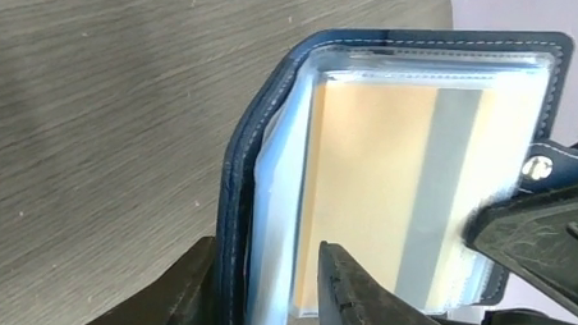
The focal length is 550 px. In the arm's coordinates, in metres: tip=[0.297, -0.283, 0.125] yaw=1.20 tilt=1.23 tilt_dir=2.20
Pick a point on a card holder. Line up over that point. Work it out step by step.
Card holder: at (343, 63)
Where the gripper would land: (265, 247)
Gap right in the picture: about 0.009 m
Gap up in the picture: about 0.049 m
Picture right, in the arm's axes = (cos(yaw), sin(yaw)) = (cos(1.20), sin(1.20)) = (0.362, 0.932)
Picture up, in the arm's axes = (-sin(yaw), cos(yaw)) = (-0.932, 0.362)
Move = gap right * picture right + gap up * picture up = 0.009 * (0.362, 0.932) + 0.049 * (-0.932, 0.362) = (-0.042, 0.026) m
Target = tip + move = (0.297, -0.283) + (-0.042, 0.026) = (0.255, -0.257) m
Length of the move = sqrt((-0.042)^2 + 0.026^2) = 0.049 m
Already lined up (within 0.02 m)? 0.049 >= 0.02, so no
